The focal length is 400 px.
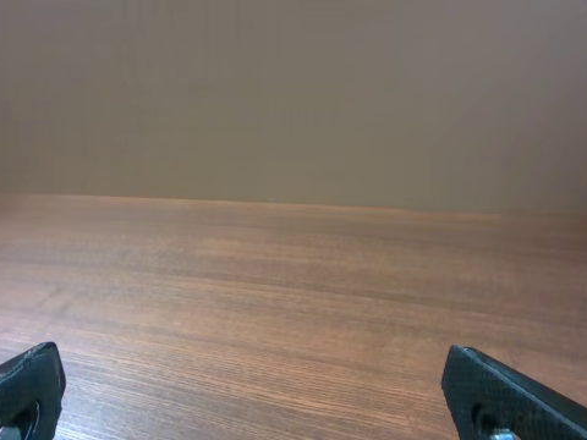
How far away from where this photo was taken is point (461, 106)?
0.535m

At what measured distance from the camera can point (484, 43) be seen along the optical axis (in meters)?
0.496

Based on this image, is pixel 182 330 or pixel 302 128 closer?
pixel 182 330

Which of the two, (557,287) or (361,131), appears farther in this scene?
(361,131)

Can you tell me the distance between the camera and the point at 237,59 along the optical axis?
568 millimetres

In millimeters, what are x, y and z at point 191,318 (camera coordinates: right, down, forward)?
(-105, 101, 401)

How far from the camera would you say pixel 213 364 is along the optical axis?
34.3 centimetres

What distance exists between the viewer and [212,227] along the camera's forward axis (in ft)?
1.931

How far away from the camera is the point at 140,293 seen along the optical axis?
44.3cm

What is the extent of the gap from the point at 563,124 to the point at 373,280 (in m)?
0.320

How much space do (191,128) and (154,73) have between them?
101 mm

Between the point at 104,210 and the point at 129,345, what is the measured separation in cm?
37.8

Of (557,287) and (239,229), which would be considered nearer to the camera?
(557,287)

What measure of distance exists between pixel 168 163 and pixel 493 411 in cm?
66.2

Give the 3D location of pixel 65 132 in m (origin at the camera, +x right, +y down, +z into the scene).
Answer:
(-0.420, -0.161, 0.696)

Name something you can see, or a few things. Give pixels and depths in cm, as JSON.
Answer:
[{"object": "plain beige wall", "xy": [267, 84], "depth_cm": 57.6}]

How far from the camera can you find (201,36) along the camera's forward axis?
0.563m

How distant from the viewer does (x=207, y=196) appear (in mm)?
689
